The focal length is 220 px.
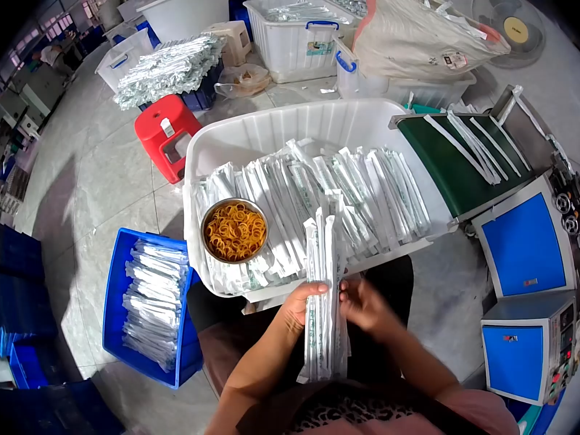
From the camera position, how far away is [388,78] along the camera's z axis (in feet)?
2.311

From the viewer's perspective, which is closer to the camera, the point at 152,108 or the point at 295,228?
the point at 295,228

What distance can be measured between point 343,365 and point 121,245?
0.885 m

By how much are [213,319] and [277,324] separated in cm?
16.4

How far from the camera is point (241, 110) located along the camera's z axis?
1.180 meters

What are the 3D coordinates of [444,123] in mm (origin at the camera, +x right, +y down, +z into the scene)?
(497, -315, 548)

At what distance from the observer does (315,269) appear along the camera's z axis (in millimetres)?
351

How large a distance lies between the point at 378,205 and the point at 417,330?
0.596m

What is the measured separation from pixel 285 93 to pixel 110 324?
4.908ft

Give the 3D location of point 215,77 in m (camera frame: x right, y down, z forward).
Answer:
(-0.455, -0.863, 1.111)

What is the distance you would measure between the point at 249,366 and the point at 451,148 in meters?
0.759

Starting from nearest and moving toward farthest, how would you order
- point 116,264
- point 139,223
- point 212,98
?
point 116,264
point 139,223
point 212,98

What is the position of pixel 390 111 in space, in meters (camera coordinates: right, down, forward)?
(0.330, -0.358, 0.625)

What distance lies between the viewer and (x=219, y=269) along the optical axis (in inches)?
18.24

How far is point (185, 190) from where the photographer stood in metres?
0.542

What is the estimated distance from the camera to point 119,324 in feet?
2.173

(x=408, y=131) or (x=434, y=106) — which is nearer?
(x=408, y=131)

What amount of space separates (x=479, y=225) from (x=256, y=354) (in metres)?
1.061

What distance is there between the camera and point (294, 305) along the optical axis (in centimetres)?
35.4

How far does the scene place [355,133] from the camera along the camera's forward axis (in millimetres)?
777

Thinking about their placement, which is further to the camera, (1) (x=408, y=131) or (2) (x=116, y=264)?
(2) (x=116, y=264)

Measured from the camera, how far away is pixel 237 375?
0.934ft

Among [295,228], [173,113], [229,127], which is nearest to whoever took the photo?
[295,228]
